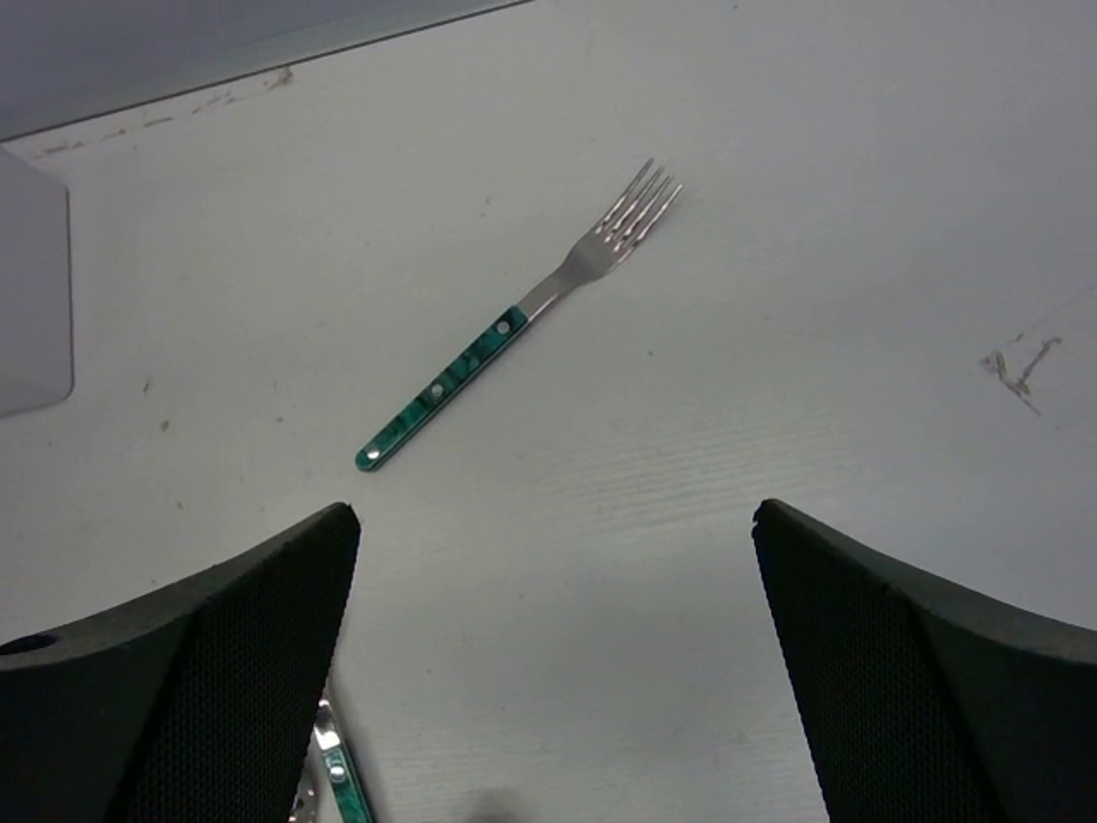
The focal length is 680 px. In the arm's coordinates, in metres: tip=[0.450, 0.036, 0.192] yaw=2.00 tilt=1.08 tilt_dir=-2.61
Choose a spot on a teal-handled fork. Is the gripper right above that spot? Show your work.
Teal-handled fork: at (648, 196)
Where the gripper would land: (630, 531)
Error right in the picture ≈ 0.012 m
Error up in the picture ≈ 0.171 m
Picture right, in the arm's axes = (cos(yaw), sin(yaw)) = (cos(2.00), sin(2.00)) = (-0.416, 0.909)
Picture up, in the arm's axes = (-sin(yaw), cos(yaw)) = (-0.909, -0.416)
Move = error right × picture right + error up × picture up = 0.012 × (-0.416, 0.909) + 0.171 × (-0.909, -0.416) = (-0.160, -0.060) m
Goal = tip + move = (0.450, 0.036) + (-0.160, -0.060) = (0.290, -0.024) m
Length of the move = √((-0.160)² + (-0.060)²) = 0.171 m
Lined up (within 0.02 m)? 0.171 ≥ 0.02, so no
